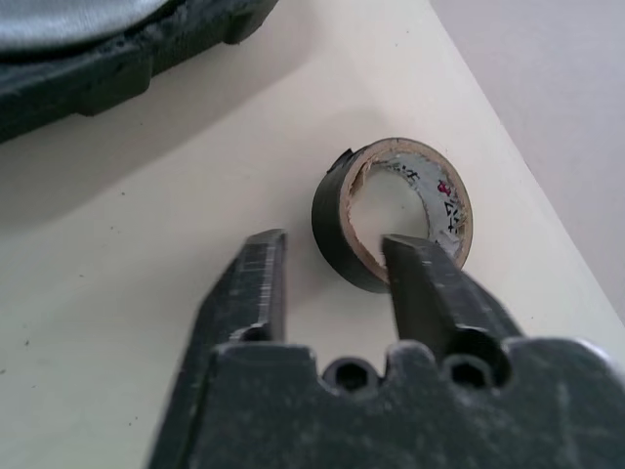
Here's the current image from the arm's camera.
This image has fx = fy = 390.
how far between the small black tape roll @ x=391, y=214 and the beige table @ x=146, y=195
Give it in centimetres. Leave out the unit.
8
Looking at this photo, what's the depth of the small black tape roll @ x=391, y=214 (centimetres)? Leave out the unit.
14
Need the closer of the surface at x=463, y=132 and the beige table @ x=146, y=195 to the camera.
beige table @ x=146, y=195
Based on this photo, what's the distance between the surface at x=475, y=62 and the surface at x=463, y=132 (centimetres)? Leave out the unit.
4
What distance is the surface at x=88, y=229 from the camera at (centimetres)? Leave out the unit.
10
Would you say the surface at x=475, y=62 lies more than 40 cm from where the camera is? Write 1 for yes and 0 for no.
0
